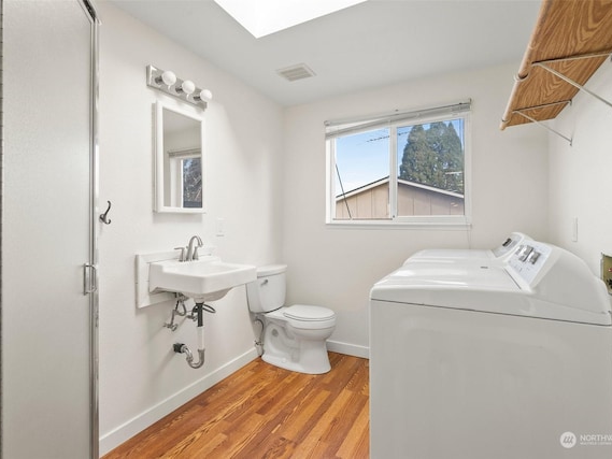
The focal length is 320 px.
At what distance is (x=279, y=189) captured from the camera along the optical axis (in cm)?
308

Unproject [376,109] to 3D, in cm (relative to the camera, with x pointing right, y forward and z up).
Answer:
(60, 274, 103)

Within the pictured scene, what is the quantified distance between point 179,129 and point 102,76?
0.50 m

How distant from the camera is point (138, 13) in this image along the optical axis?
1708 millimetres

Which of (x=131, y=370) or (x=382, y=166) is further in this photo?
(x=382, y=166)

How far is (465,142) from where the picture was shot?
252 centimetres

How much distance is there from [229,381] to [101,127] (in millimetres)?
1864

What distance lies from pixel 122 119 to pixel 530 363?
6.74ft

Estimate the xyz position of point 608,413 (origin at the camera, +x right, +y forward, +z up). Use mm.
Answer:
(850, 930, -518)

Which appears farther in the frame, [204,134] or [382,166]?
[382,166]

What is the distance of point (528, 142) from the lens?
2.29m

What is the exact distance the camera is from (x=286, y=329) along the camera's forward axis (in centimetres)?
262

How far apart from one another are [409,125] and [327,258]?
1.33 meters

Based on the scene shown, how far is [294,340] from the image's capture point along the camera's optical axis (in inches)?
103

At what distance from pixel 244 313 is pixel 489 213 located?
205 cm

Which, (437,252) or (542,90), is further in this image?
(437,252)

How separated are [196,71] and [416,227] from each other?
6.54 feet

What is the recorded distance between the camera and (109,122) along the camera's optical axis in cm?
162

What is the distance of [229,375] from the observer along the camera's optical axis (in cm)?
242

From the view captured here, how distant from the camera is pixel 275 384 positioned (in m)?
2.30

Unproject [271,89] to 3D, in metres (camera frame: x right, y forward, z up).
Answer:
(-0.30, 2.73, 1.20)

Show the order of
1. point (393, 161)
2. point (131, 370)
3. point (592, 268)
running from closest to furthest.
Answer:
point (592, 268)
point (131, 370)
point (393, 161)

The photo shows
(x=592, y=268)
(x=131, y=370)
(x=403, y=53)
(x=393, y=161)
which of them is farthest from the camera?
(x=393, y=161)
